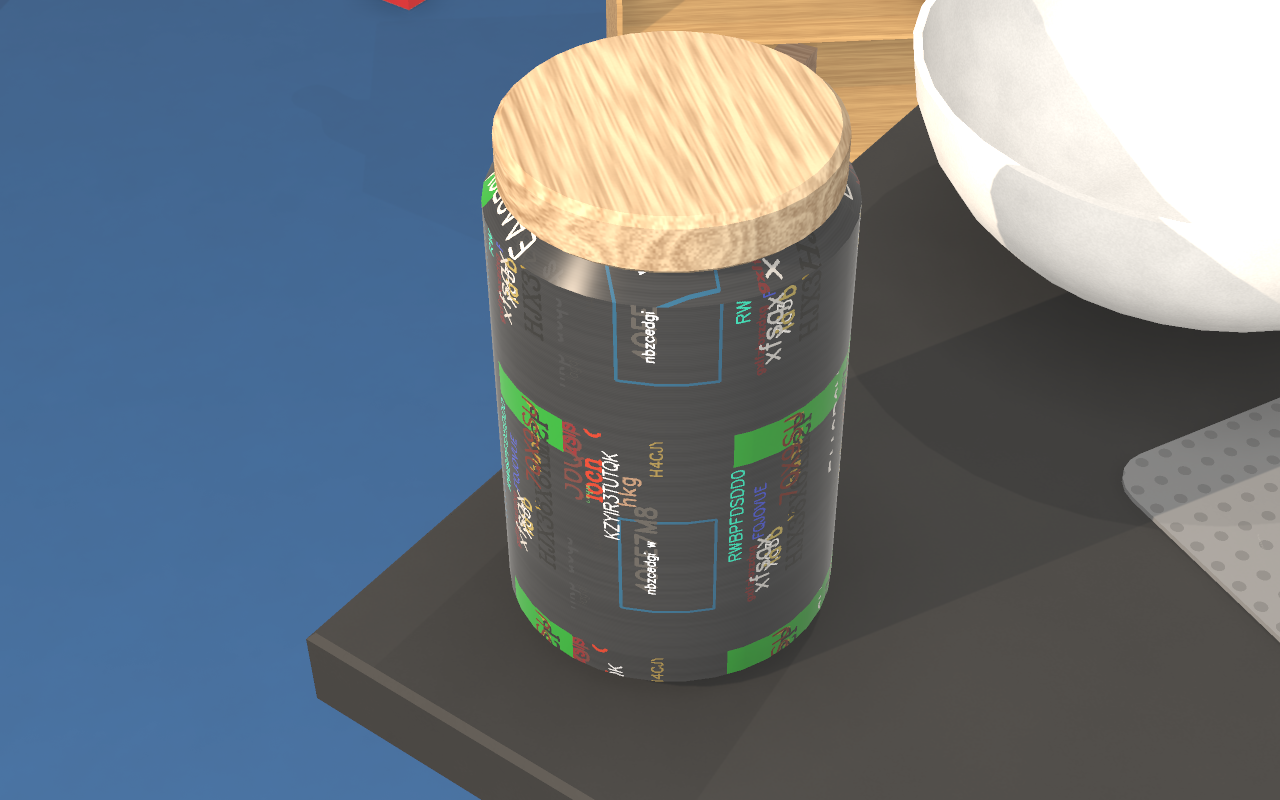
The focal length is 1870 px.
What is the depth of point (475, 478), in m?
1.74
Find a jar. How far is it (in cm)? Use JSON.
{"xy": [671, 346], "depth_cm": 40.8}
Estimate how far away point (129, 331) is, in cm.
191.4
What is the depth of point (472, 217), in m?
2.06
